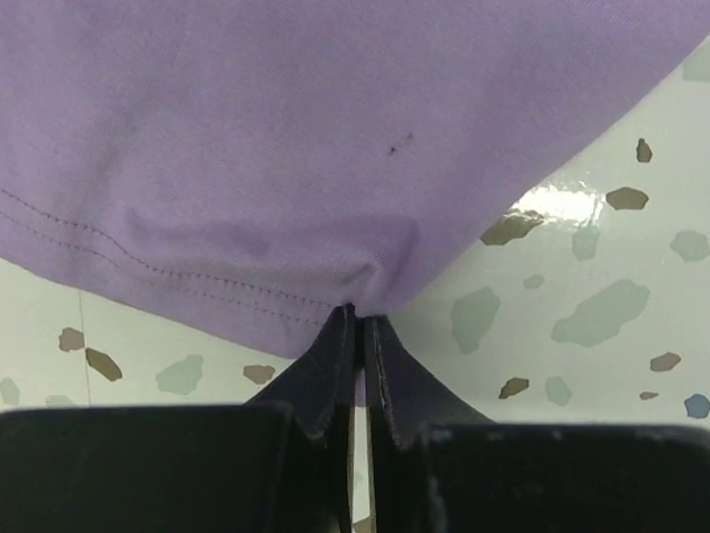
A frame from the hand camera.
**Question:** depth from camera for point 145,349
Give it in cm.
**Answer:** It's 16.5 centimeters away.

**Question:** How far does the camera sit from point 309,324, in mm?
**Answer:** Point 309,324 sits about 153 millimeters away.

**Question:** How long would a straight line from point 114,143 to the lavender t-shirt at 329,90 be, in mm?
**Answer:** Straight line: 58 millimeters.

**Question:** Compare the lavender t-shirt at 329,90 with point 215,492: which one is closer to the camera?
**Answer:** Point 215,492, it seems.

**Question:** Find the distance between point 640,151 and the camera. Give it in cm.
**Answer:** Approximately 12.5 centimeters.

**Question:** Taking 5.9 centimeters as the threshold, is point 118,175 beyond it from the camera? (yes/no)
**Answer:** yes

